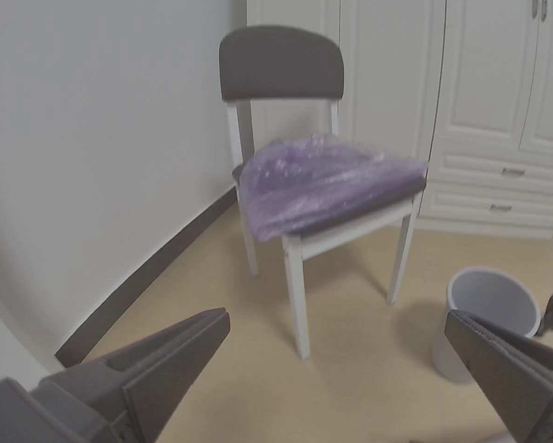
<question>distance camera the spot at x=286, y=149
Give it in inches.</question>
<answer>21.6 inches</answer>
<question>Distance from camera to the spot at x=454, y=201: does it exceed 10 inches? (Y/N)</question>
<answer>Y</answer>
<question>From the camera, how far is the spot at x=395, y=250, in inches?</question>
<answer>36.3 inches</answer>
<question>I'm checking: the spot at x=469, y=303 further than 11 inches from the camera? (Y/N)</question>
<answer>Y</answer>
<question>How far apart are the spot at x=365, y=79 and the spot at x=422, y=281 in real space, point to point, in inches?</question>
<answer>31.4 inches</answer>
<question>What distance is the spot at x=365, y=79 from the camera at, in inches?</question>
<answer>30.4 inches</answer>
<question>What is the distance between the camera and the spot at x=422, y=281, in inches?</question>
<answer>29.8 inches</answer>
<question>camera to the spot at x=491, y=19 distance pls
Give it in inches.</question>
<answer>17.4 inches</answer>
